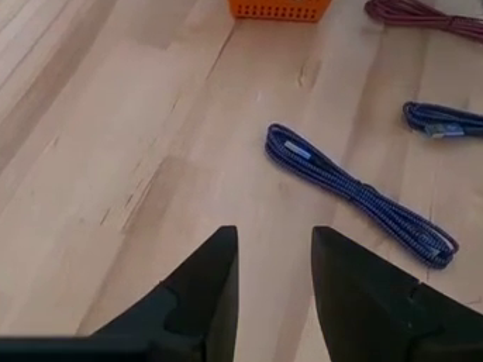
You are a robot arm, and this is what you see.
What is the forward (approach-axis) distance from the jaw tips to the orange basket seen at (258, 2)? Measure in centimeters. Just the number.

35.7

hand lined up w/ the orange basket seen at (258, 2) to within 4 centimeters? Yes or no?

No

